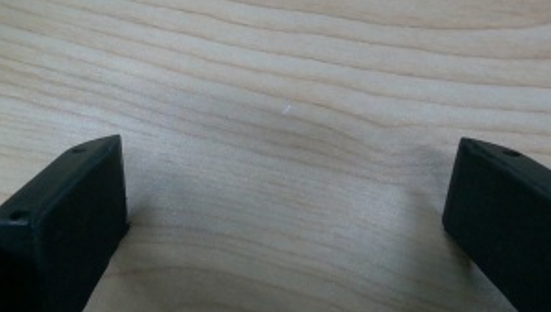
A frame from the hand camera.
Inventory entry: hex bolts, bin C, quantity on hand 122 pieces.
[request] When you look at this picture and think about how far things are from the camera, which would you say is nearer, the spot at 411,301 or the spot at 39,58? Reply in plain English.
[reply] Between the spot at 411,301 and the spot at 39,58, the one more in the foreground is the spot at 411,301.
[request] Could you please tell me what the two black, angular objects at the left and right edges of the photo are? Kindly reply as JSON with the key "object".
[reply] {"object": "gripper fingers"}
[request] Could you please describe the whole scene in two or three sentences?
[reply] The photo looks down at a pale, wood-grain surface with wavy lines running across it. Two black gripper fingers reach in from the left and right edges, and there is no object between them.
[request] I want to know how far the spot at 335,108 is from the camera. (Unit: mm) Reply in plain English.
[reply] The range from the camera to the spot at 335,108 is 118 mm.
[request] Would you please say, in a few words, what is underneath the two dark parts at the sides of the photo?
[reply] A pale wood-grain surface
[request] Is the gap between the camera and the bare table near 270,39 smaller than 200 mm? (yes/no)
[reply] Yes.
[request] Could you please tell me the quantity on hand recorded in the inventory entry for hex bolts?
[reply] The recorded quantity on hand is 122 pieces.
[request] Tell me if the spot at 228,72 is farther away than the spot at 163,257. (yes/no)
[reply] Yes.
